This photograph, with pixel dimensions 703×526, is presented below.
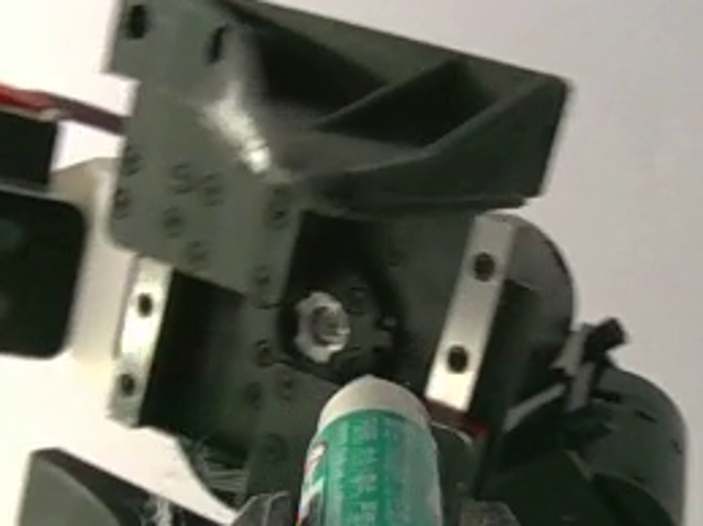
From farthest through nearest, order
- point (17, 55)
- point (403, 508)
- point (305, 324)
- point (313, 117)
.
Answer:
point (17, 55) → point (305, 324) → point (313, 117) → point (403, 508)

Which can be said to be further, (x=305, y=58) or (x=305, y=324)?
(x=305, y=324)

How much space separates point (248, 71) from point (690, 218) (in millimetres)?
475

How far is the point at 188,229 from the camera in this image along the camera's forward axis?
0.266 metres

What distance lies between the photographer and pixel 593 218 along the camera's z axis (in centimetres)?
66.7

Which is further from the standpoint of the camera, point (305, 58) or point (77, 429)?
point (77, 429)

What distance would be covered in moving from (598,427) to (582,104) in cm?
35.1

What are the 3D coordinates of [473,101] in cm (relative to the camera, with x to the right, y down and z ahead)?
(2.4, -3.0, 22.6)

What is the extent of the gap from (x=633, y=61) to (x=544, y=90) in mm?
445

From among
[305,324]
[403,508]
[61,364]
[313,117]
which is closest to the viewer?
[403,508]

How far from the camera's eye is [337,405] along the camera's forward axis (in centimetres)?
17.7

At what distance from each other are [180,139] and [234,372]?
5.4cm

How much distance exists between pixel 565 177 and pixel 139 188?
16.92 inches

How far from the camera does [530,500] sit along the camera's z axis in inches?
12.19

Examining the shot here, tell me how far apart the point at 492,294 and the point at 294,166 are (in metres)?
0.075

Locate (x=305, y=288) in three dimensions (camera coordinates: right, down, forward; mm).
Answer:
(-9, 6, 258)

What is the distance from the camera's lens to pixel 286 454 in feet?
0.852

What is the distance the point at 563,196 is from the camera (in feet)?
2.199

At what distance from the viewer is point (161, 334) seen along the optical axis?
275mm

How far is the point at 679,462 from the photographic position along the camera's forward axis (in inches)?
13.62

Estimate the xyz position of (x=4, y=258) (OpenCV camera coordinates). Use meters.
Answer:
(-0.084, 0.000, 0.294)

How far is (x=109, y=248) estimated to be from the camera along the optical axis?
0.967ft
